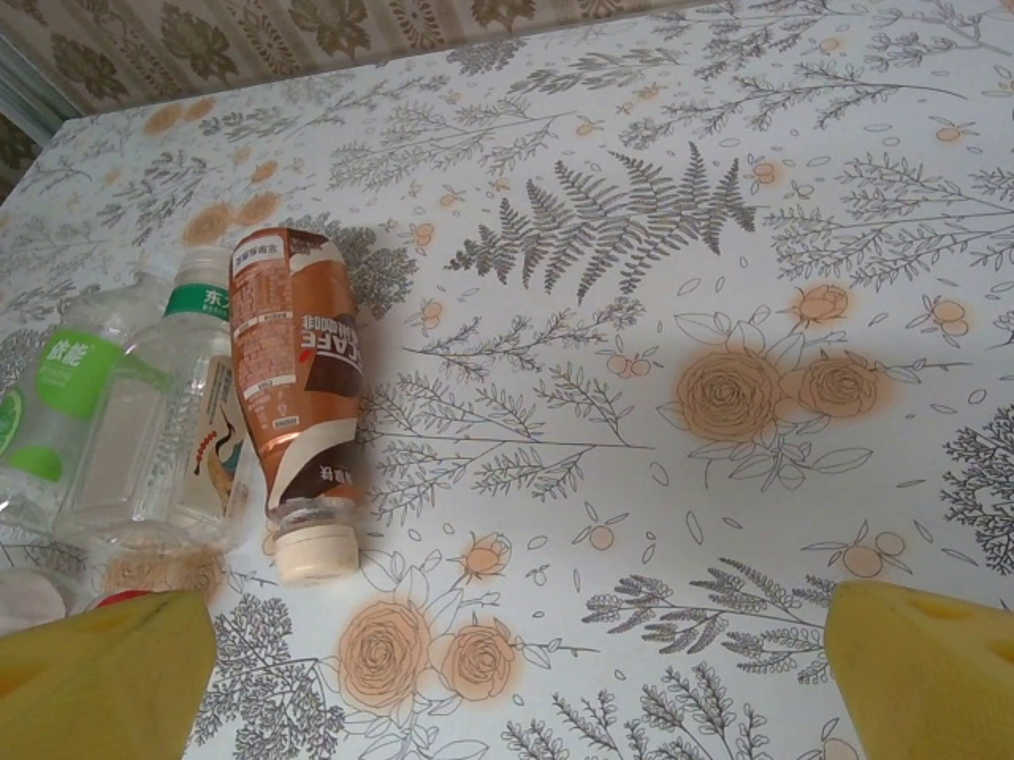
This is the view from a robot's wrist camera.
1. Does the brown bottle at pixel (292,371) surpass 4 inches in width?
no
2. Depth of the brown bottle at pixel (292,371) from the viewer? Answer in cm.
26.3 centimetres
